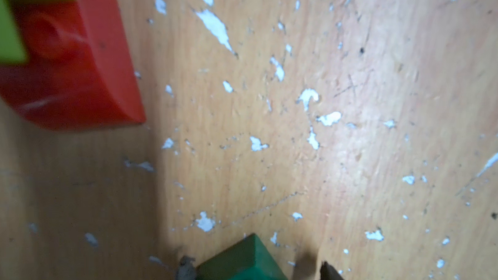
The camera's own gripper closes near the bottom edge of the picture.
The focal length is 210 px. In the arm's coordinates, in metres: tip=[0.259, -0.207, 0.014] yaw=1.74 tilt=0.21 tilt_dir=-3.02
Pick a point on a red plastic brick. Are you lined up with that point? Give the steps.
Red plastic brick: pixel (78, 75)
Spot straight below the gripper: (254, 275)
Error right in the picture ~ -0.047 m
Error up in the picture ~ 0.079 m
Picture right, in the arm's axes = (cos(yaw), sin(yaw)) = (cos(1.74), sin(1.74)) = (-0.168, 0.986)
Picture up, in the arm's axes = (-sin(yaw), cos(yaw)) = (-0.986, -0.168)
Move = error right * picture right + error up * picture up = -0.047 * (-0.168, 0.986) + 0.079 * (-0.986, -0.168) = (-0.070, -0.060) m
Goal = tip + move = (0.259, -0.207) + (-0.070, -0.060) = (0.189, -0.267) m
Distance to move = sqrt((-0.070)**2 + (-0.060)**2) = 0.092 m
Lined up (within 0.02 m)? 0.092 >= 0.02, so no
